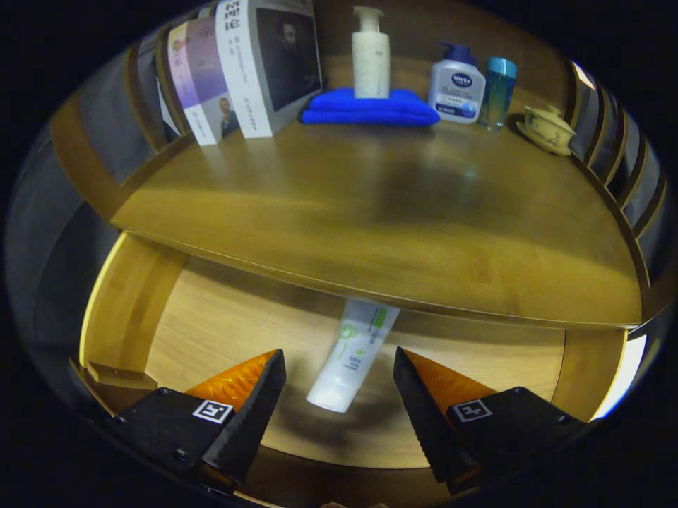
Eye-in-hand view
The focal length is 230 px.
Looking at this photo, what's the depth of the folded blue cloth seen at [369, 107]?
That's 182 millimeters.
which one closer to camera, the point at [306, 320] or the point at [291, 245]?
The point at [291, 245] is in front.
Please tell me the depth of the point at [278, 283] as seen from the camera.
Looks like 230 millimeters.
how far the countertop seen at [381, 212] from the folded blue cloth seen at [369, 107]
Somewhere around 150 millimeters.
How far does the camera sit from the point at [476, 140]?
Roughly 178 millimeters from the viewpoint.
